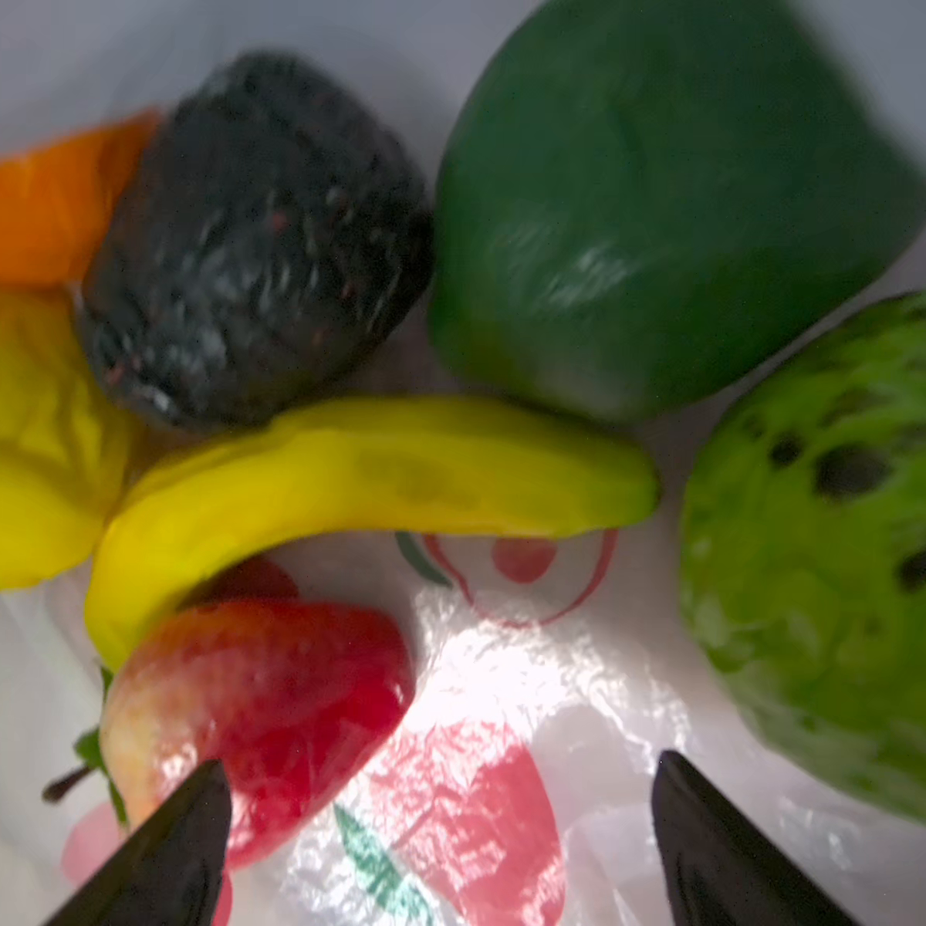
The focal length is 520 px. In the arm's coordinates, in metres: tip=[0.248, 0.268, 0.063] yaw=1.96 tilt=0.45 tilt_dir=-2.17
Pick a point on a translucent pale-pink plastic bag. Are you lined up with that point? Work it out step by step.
Translucent pale-pink plastic bag: at (481, 664)
Going straight down, the gripper lands at: (474, 656)
Error right in the image ≈ 0.001 m
Error up in the image ≈ -0.002 m
Image right, in the arm's axes = (cos(yaw), sin(yaw)) = (cos(1.96), sin(1.96)) = (-0.379, 0.925)
Image up, in the arm's axes = (-sin(yaw), cos(yaw)) = (-0.925, -0.379)
Move = error right × image right + error up × image up = 0.001 × (-0.379, 0.925) + (-0.002) × (-0.925, -0.379) = (0.001, 0.002) m
New position = tip + move = (0.248, 0.268) + (0.001, 0.002) = (0.249, 0.270) m
Distance to move = √(0.001² + 0.002²) = 0.002 m
Lined up (within 0.02 m)? 0.002 < 0.02, so yes
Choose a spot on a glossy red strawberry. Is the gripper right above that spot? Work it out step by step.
Glossy red strawberry: at (266, 688)
Going straight down, the gripper lands at: (474, 656)
Error right in the image ≈ -0.039 m
Error up in the image ≈ 0.006 m (measured in the arm's xy plane; from this camera angle, the point appears below the landing spot)
Image right, in the arm's axes = (cos(yaw), sin(yaw)) = (cos(1.96), sin(1.96)) = (-0.379, 0.925)
Image up, in the arm's axes = (-sin(yaw), cos(yaw)) = (-0.925, -0.379)
Move = error right × image right + error up × image up = -0.039 × (-0.379, 0.925) + 0.006 × (-0.925, -0.379) = (0.009, -0.038) m
New position = tip + move = (0.248, 0.268) + (0.009, -0.038) = (0.257, 0.230) m
Distance to move = √(0.009² + (-0.038)²) = 0.039 m
Lined up (within 0.02 m)? 0.039 ≥ 0.02, so no
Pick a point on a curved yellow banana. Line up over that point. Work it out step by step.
Curved yellow banana: at (360, 480)
Going straight down, the gripper lands at: (474, 656)
Error right in the image ≈ -0.018 m
Error up in the image ≈ 0.049 m
Image right, in the arm's axes = (cos(yaw), sin(yaw)) = (cos(1.96), sin(1.96)) = (-0.379, 0.925)
Image up, in the arm's axes = (-sin(yaw), cos(yaw)) = (-0.925, -0.379)
Move = error right × image right + error up × image up = -0.018 × (-0.379, 0.925) + 0.049 × (-0.925, -0.379) = (-0.039, -0.035) m
New position = tip + move = (0.248, 0.268) + (-0.039, -0.035) = (0.209, 0.233) m
Distance to move = √((-0.039)² + (-0.035)²) = 0.052 m
Already lined up (within 0.02 m)? 0.052 ≥ 0.02, so no
